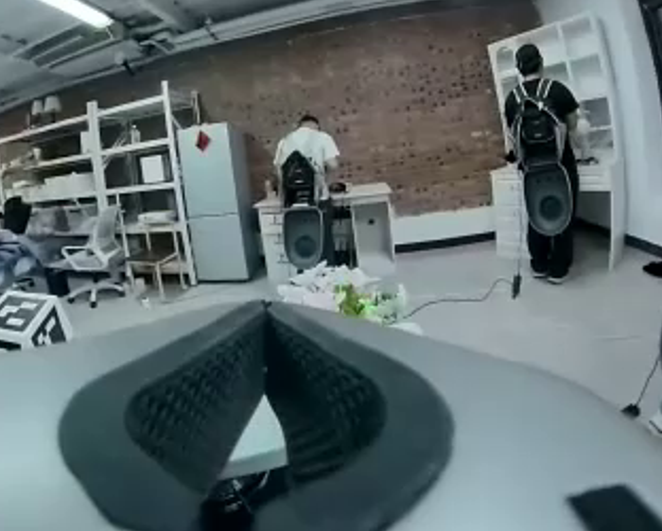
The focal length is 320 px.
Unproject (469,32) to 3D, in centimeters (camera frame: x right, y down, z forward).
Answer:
(156.2, -222.8, 265.6)

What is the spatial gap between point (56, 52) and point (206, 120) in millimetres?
1944

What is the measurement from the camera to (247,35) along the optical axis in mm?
2605

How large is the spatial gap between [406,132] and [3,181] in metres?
5.338

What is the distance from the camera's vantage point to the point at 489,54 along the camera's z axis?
2.494 meters

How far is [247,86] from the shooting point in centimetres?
289.5

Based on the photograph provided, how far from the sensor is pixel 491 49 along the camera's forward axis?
2.465 meters

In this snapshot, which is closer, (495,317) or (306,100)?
(495,317)

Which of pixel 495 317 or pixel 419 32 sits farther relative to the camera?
pixel 419 32

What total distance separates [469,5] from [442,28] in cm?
43.2

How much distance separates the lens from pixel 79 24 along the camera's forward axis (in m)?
1.914

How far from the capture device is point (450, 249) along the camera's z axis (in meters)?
3.324

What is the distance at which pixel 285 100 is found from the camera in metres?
2.949

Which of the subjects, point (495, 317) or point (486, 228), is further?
point (486, 228)

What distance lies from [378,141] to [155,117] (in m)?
2.525

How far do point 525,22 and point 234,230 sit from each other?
3.719 metres

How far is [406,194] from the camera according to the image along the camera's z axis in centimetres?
327.9

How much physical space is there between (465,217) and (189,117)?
317.3cm

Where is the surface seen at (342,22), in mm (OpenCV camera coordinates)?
(214, -2405, 2635)

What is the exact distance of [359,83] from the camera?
287.6 centimetres

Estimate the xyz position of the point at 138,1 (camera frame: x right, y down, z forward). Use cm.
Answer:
(-160.4, -213.9, 174.6)
